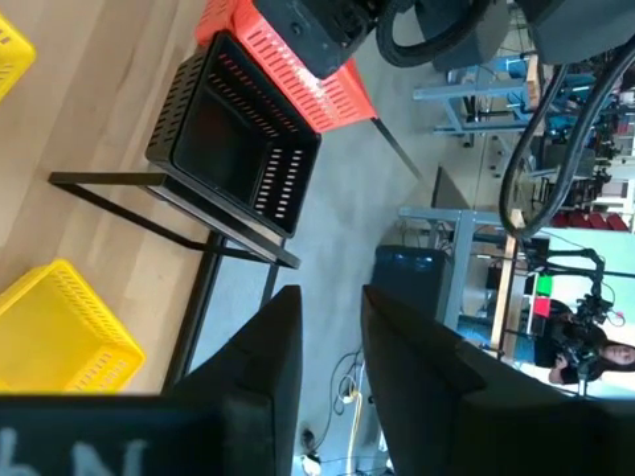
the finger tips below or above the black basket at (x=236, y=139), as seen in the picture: below
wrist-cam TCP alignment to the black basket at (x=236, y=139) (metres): left by 0.054, up by 0.000
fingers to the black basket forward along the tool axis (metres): 0.310
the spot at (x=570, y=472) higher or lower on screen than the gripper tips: lower
